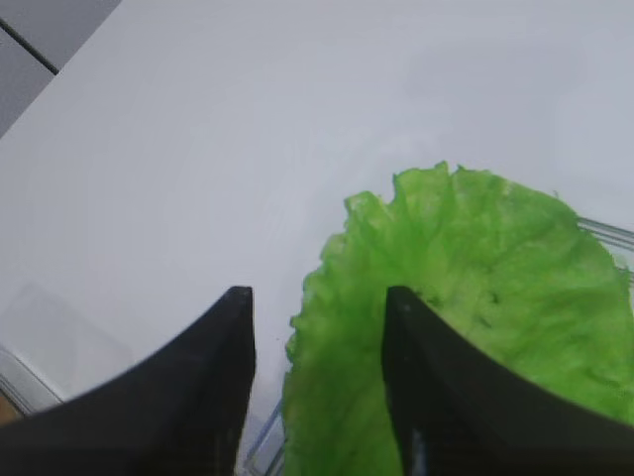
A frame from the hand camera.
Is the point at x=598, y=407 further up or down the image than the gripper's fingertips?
Down
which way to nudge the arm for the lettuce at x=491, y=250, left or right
right
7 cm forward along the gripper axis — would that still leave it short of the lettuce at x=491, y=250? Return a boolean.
False
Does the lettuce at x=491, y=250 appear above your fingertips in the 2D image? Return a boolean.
True
